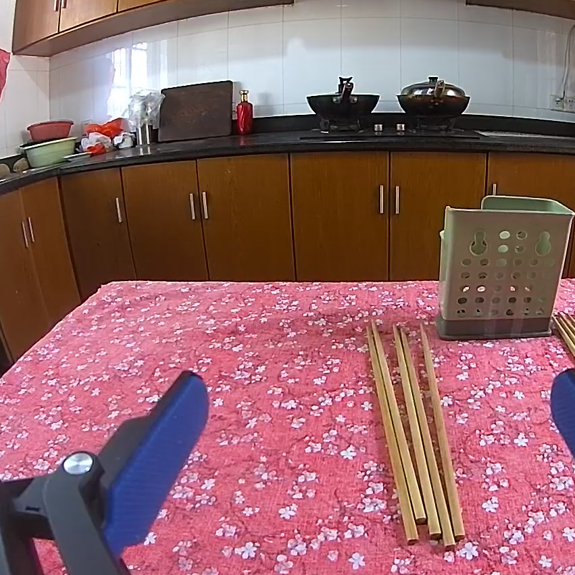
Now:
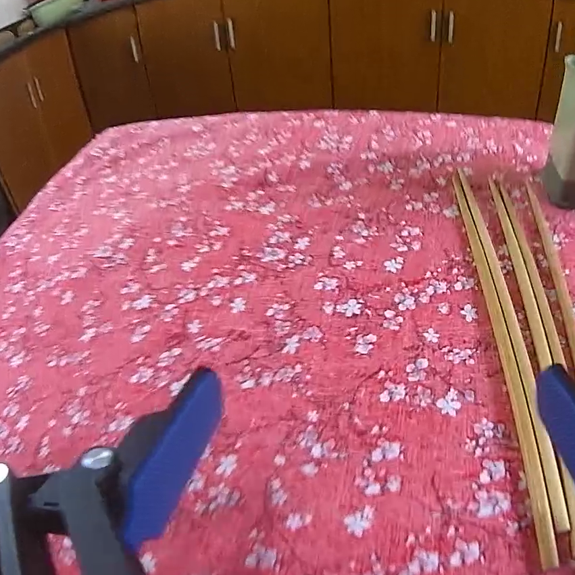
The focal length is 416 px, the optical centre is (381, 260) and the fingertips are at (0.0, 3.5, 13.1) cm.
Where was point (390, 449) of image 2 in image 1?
[310, 476]
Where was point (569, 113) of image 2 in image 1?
[444, 272]
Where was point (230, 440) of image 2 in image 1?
[211, 471]
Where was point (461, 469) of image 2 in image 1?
[354, 486]
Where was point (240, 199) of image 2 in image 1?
[219, 342]
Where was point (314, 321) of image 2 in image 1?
[266, 411]
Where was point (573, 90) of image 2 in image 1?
[445, 256]
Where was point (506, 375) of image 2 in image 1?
[387, 439]
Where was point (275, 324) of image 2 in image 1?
[241, 412]
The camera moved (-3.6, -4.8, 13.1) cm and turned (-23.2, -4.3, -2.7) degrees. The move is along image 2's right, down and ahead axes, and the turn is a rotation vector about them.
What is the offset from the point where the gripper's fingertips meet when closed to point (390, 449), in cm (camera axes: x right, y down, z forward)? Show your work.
In image 1: (310, 476)
Lens distortion: too large to triangulate
Depth ≈ 16.6 cm
Right of the camera ≈ 0.4 cm
Down from the camera ≈ 8.1 cm
Offset = (right, down, depth) - fingertips = (0.4, 8.1, 16.6) - (0.0, 3.5, 13.1) = (0.4, 4.6, 3.5) cm
Between the fingers? no
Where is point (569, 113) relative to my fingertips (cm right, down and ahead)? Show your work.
In image 1: (444, 272)
Lens distortion: too large to triangulate
Depth ≈ 26.6 cm
Right of the camera ≈ 13.7 cm
Down from the camera ≈ -10.6 cm
Offset = (right, down, depth) - fingertips = (13.7, -10.6, 26.6) - (0.0, 3.5, 13.1) = (13.7, -14.1, 13.5) cm
Between the fingers? no
